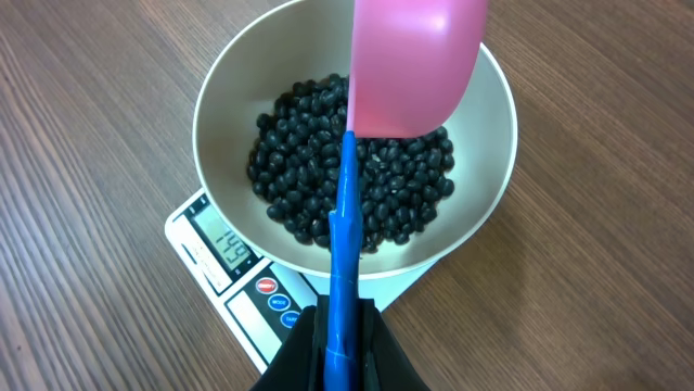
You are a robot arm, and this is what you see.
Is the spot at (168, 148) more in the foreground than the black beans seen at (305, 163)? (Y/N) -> N
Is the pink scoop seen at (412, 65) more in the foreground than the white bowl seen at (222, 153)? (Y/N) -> Y
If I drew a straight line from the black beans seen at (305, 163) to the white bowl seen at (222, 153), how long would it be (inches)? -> 1.9 inches
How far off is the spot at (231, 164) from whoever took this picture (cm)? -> 20.9 centimetres
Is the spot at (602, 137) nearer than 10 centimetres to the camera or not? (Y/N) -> N
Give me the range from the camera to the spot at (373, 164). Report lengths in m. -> 0.227 metres
